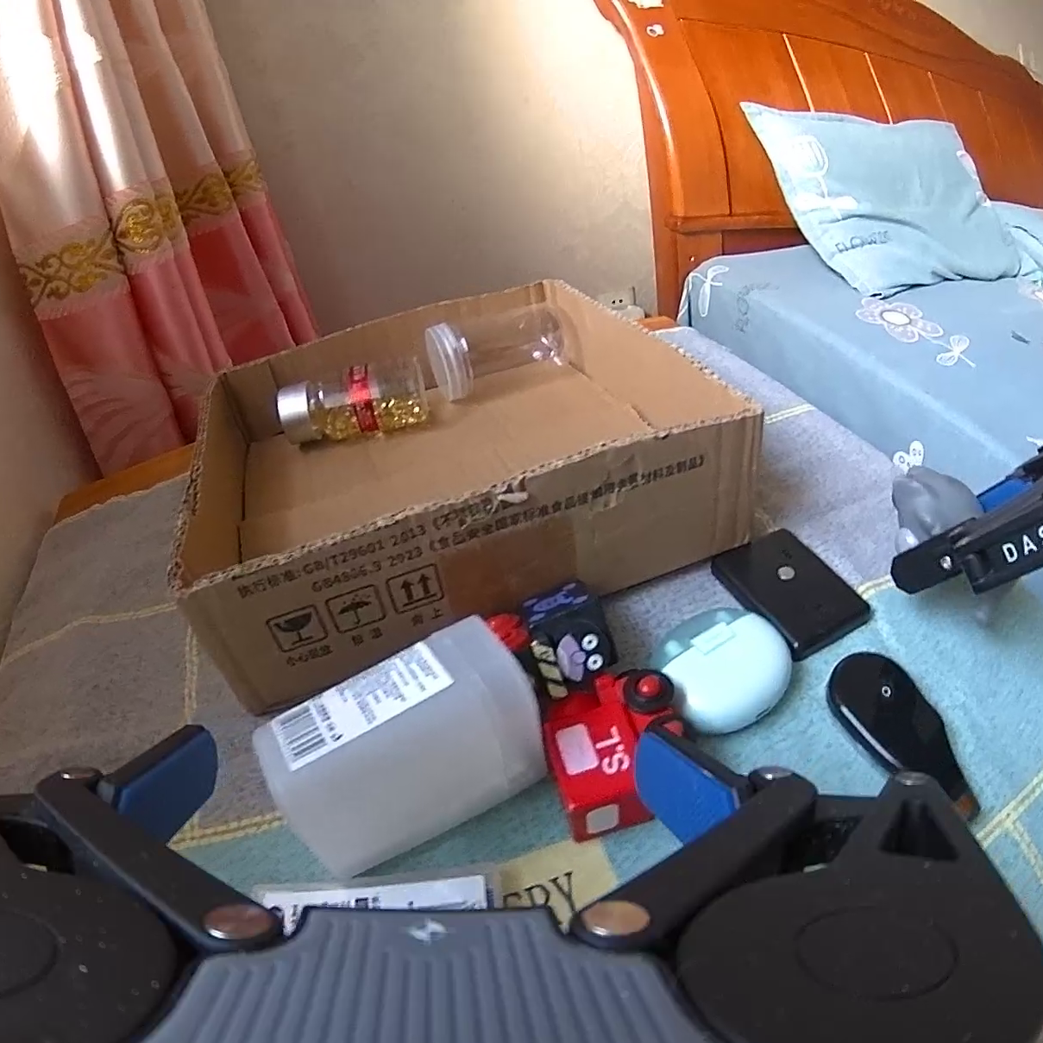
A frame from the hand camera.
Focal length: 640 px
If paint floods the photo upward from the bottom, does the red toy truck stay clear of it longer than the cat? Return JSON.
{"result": "no"}
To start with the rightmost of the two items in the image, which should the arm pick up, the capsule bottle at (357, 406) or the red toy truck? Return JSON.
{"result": "the red toy truck"}
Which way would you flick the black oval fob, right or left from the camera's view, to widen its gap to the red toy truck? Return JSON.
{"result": "right"}
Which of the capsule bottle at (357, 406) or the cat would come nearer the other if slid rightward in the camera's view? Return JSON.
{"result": "the capsule bottle"}
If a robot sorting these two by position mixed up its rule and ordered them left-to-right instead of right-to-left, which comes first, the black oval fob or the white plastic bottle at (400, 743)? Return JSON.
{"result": "the white plastic bottle"}
